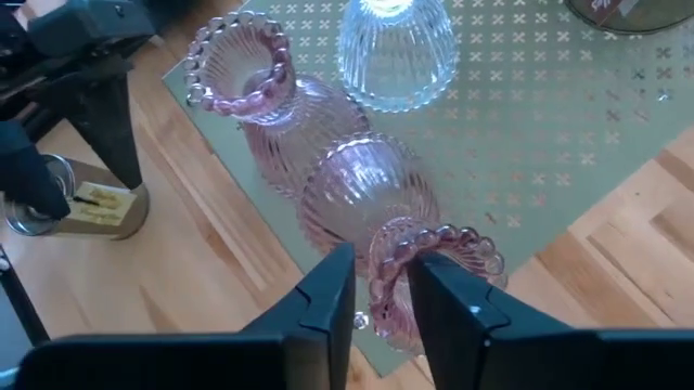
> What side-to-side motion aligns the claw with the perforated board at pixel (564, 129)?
98 mm right
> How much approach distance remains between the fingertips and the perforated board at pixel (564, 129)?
85 mm
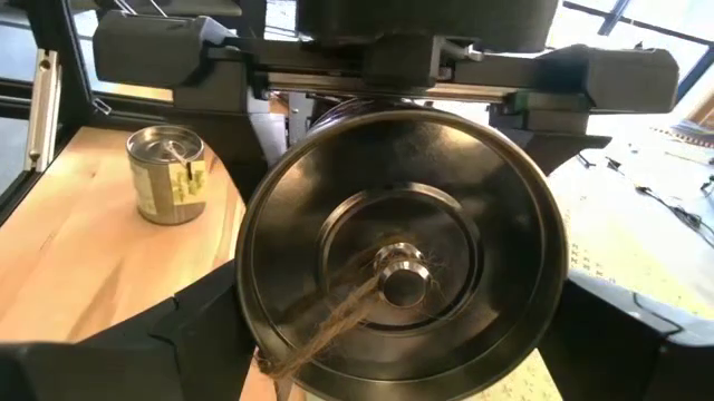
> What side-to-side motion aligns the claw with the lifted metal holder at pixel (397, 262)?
3 mm left
